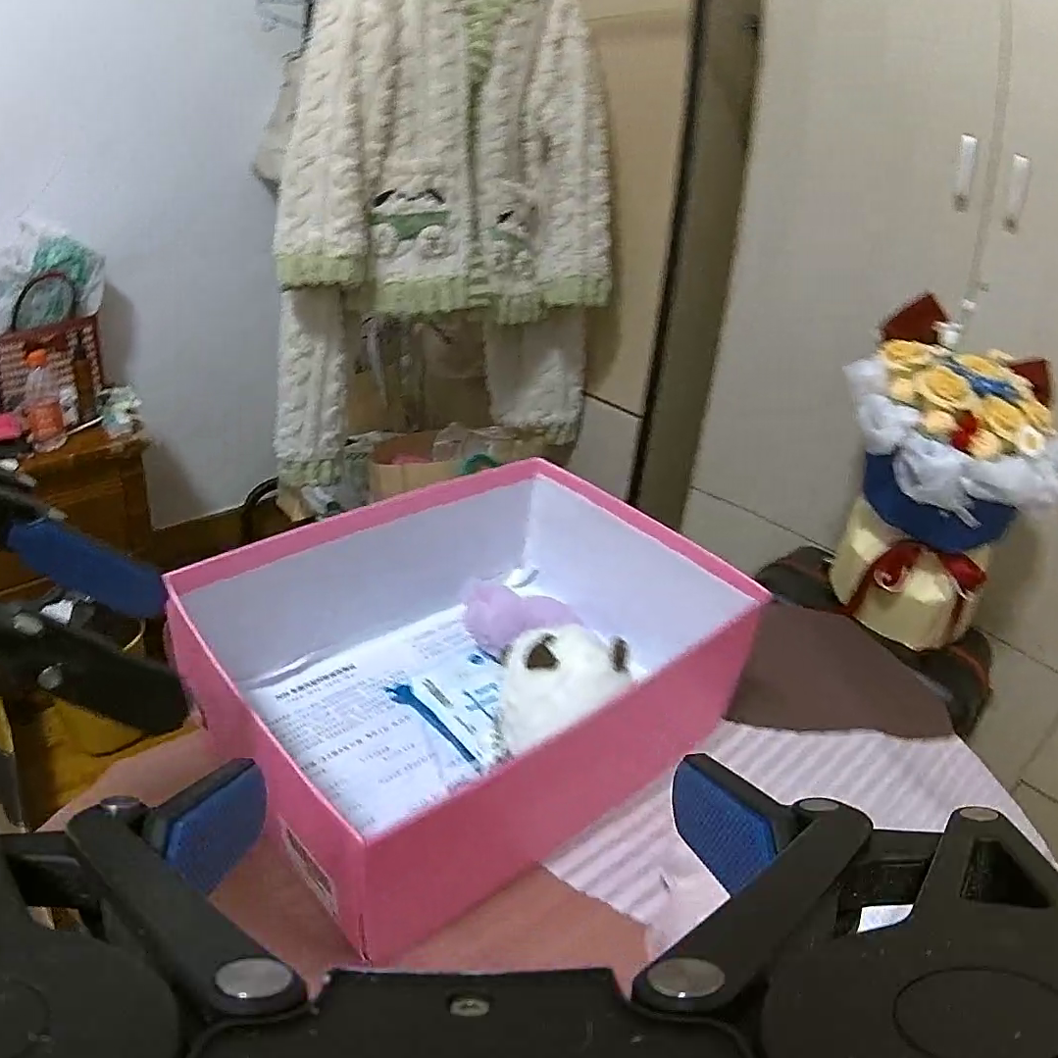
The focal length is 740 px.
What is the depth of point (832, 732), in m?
0.461
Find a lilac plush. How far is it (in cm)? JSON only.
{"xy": [498, 615], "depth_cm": 45.4}
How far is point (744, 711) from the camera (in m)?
0.482
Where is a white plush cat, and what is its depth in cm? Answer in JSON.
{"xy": [564, 673], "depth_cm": 37.5}
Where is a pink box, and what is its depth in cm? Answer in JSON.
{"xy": [346, 579], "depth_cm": 46.4}
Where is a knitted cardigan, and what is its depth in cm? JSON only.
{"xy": [444, 164], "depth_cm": 92.1}
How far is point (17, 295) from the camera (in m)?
1.093
